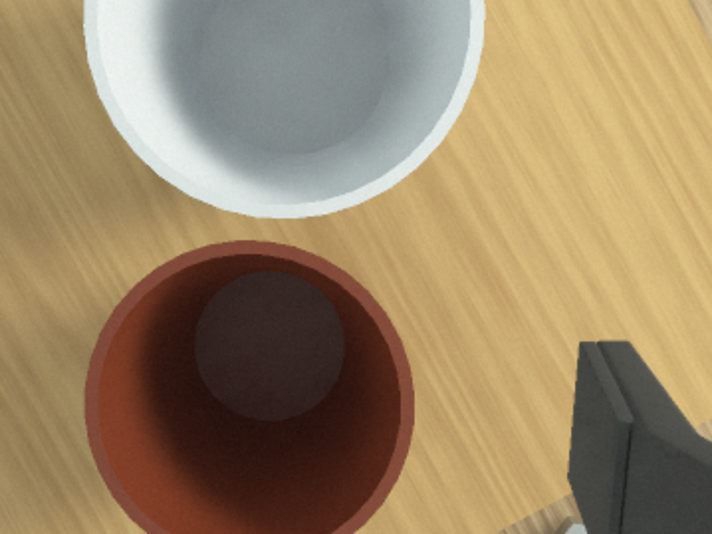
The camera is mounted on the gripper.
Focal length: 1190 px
Question: At what distance from the camera does pixel column 526, row 94 appear in inches?
Answer: 13.9 inches

Question: What distance separates the cup at column 284, row 16 from the camera in inches?
Answer: 13.6 inches

Question: Pixel column 399, row 78 — depth in inches?
Answer: 12.9 inches

Question: Find the depth of pixel column 314, row 48. Answer in inches.
Answer: 13.6 inches

